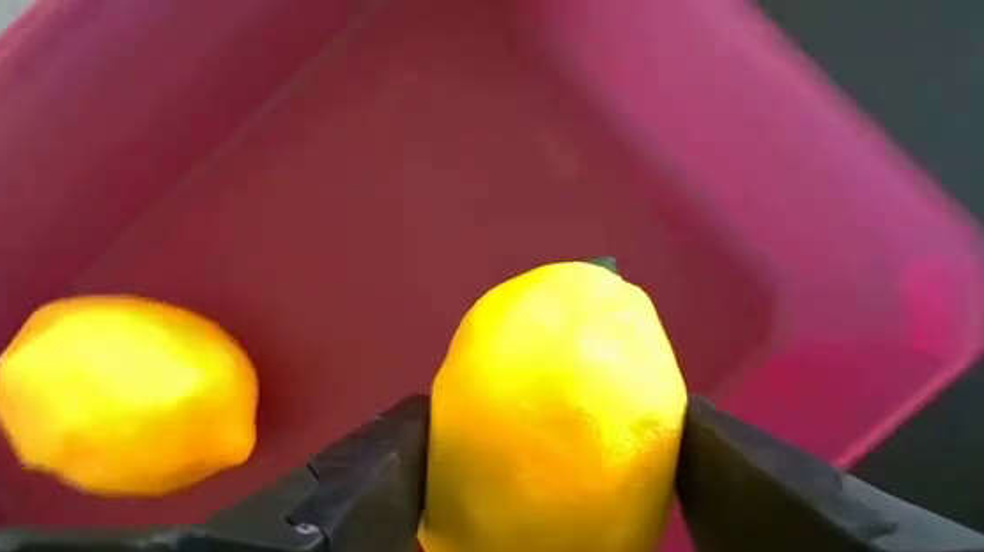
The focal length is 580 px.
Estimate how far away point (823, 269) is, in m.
0.15
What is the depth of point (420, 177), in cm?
17.9
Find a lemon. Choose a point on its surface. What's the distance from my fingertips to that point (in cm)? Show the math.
Where the fingertips would meet: at (546, 424), depth ~ 11.0 cm
Lemon: at (561, 398), depth ~ 8.8 cm
Forward = object depth - fingertip depth = 8.8 - 11.0 = -2.2 cm
Right of the fingertips ~ 0.0 cm
Down from the fingertips ~ -0.8 cm
Distance = sqrt(forward**2 + right**2 + down**2) = sqrt((-2.2)**2 + 0.0**2 + (-0.8)**2) = 2.3 cm
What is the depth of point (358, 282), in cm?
17.8
